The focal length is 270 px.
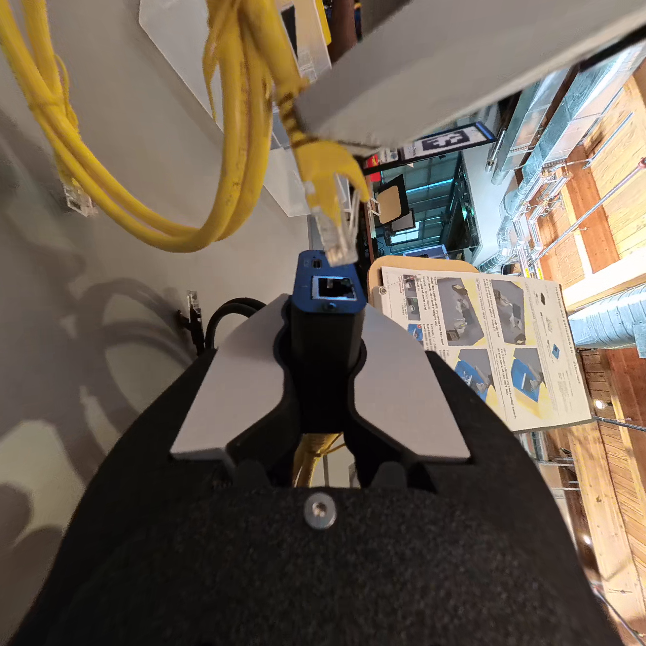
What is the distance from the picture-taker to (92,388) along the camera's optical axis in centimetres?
13.9

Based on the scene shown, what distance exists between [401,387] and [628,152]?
15.753 ft

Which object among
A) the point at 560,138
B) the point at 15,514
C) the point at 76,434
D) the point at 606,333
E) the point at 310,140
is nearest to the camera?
the point at 310,140

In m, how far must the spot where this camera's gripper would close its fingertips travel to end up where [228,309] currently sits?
0.067

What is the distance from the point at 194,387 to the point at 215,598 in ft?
0.160

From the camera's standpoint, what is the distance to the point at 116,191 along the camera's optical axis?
111 millimetres

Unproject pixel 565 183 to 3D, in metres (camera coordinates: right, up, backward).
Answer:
(3.263, 1.872, -3.648)

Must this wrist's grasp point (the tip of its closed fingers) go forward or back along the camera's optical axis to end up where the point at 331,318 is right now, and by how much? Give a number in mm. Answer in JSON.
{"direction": "back", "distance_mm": 69}

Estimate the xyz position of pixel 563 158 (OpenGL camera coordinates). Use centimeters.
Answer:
(307.3, 210.2, -345.9)

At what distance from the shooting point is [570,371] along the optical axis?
0.534 m

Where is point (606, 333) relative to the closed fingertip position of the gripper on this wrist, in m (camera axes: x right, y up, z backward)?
(2.555, -0.106, -2.302)

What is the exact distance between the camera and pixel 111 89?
0.171 meters

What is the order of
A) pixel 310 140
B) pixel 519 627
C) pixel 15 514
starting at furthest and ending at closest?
pixel 15 514 > pixel 310 140 > pixel 519 627

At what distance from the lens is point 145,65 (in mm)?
199

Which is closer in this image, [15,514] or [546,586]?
[546,586]

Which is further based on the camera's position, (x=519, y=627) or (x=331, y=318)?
(x=331, y=318)

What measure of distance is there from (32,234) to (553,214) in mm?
6012

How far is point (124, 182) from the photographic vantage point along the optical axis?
17.1 centimetres

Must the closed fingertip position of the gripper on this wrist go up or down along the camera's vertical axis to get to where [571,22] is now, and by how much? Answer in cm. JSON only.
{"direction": "up", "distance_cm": 3.2}

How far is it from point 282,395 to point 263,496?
0.027m

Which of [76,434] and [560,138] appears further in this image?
[560,138]

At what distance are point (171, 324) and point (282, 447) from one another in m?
0.157

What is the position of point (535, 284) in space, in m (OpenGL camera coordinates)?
(0.435, 0.080, -0.555)

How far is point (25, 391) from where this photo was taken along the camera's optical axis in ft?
0.378

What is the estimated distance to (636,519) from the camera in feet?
11.532

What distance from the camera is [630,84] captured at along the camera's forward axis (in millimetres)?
2577
